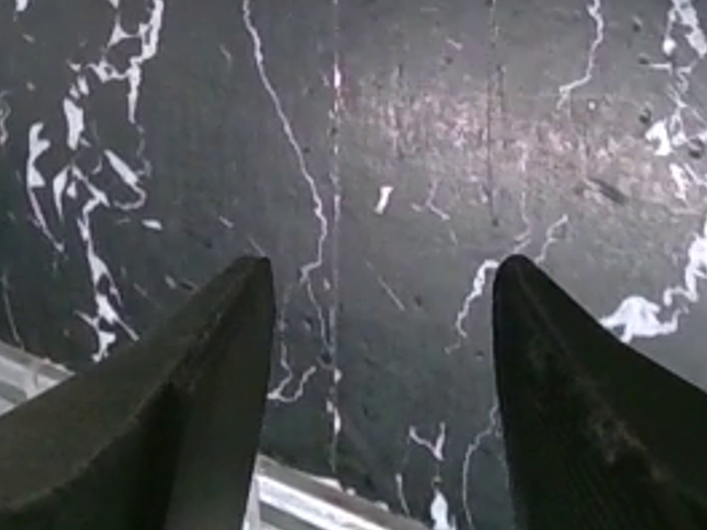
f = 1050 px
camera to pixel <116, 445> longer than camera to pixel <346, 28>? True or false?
False.
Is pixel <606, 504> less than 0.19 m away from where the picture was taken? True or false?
True.
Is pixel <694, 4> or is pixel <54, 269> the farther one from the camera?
Pixel <54, 269>.
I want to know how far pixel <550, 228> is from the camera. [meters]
0.221 m.
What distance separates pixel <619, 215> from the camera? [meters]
0.210 m.
